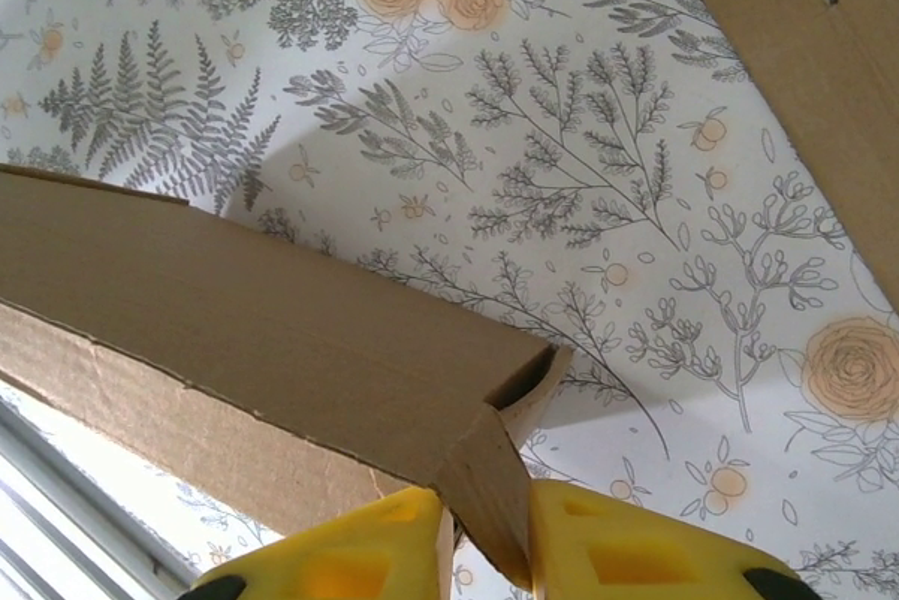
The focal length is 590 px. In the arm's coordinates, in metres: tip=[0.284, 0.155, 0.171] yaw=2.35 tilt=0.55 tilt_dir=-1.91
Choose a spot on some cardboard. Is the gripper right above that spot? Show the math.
Cardboard: pixel (280, 376)
Going straight down, the gripper lands at: (490, 507)
Error right in the image: about -0.039 m
Error up in the image: about 0.020 m
Image right, in the arm's axes = (cos(yaw), sin(yaw)) = (cos(2.35), sin(2.35)) = (-0.703, 0.711)
Image up, in the arm's axes = (-sin(yaw), cos(yaw)) = (-0.711, -0.703)
Move = error right * image right + error up * image up = -0.039 * (-0.703, 0.711) + 0.020 * (-0.711, -0.703) = (0.013, -0.042) m
Target = tip + move = (0.284, 0.155) + (0.013, -0.042) = (0.297, 0.113) m
Length of the move = sqrt(0.013^2 + (-0.042)^2) = 0.044 m
Lined up (within 0.02 m)? 0.044 >= 0.02, so no
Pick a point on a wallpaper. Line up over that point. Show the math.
Wallpaper: pixel (513, 120)
Going straight down, the gripper lands at: (490, 507)
Error right in the image: about -0.026 m, ignoring height (the point only appears right of the landing spot because of the viewpoint)
Error up in the image: about 0.116 m
Image right, in the arm's axes = (cos(yaw), sin(yaw)) = (cos(2.35), sin(2.35)) = (-0.703, 0.711)
Image up, in the arm's axes = (-sin(yaw), cos(yaw)) = (-0.711, -0.703)
Move = error right * image right + error up * image up = -0.026 * (-0.703, 0.711) + 0.116 * (-0.711, -0.703) = (-0.064, -0.100) m
Target = tip + move = (0.284, 0.155) + (-0.064, -0.100) = (0.220, 0.055) m
Length of the move = sqrt((-0.064)^2 + (-0.100)^2) = 0.119 m
Lined up already (within 0.02 m)? 0.119 >= 0.02, so no
